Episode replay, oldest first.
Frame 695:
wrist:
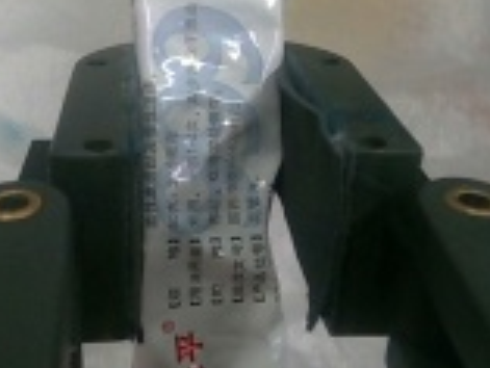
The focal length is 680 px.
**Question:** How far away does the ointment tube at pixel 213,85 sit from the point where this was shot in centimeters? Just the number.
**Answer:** 9.3

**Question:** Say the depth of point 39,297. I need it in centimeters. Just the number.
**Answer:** 6.2

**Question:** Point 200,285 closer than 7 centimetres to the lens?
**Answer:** no

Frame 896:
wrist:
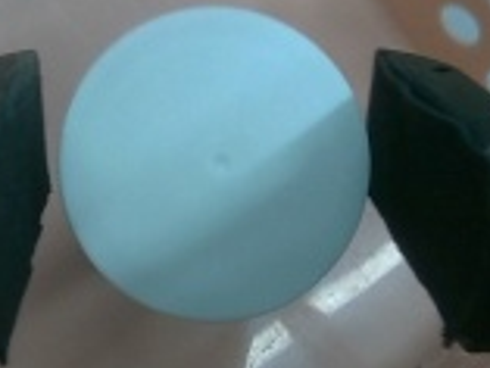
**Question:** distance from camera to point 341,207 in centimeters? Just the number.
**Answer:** 8.9

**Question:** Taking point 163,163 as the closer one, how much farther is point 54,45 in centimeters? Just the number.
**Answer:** 4.8

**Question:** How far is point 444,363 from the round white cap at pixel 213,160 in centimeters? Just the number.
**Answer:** 9.1

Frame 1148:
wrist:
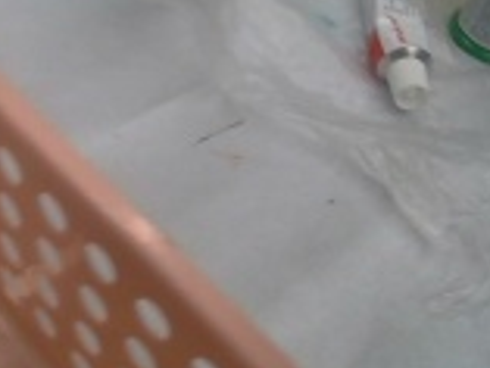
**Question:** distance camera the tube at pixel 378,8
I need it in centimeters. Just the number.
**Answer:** 29.3

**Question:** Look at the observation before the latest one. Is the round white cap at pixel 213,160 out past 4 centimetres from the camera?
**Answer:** yes

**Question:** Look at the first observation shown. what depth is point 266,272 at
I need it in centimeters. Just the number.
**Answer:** 9.8

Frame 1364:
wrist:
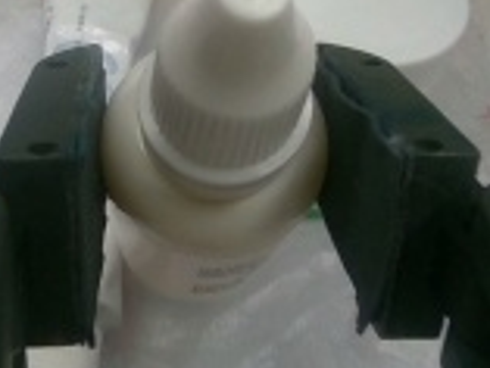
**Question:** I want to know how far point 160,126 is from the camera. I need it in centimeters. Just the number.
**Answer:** 9.0

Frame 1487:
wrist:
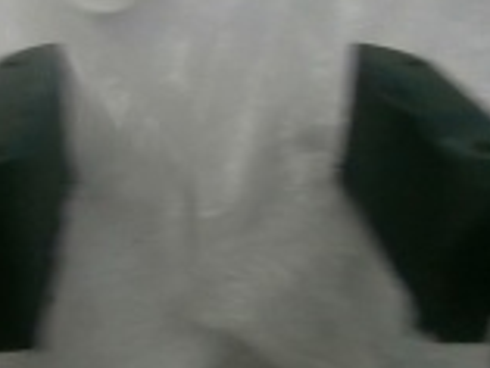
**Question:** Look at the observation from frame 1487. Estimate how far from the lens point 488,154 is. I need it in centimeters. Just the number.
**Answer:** 7.9

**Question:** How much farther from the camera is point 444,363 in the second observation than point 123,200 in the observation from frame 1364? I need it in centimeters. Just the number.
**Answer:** 5.6

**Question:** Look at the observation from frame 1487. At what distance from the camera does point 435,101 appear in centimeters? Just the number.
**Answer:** 8.8

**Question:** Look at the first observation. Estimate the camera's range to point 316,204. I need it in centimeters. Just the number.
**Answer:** 9.1

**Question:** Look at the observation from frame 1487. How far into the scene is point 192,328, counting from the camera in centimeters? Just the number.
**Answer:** 9.5

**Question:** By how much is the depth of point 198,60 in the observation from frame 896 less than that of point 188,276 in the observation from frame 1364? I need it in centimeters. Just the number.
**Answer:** 2.3

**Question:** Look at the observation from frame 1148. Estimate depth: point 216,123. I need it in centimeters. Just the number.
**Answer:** 25.1

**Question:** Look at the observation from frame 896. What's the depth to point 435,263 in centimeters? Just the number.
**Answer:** 8.7

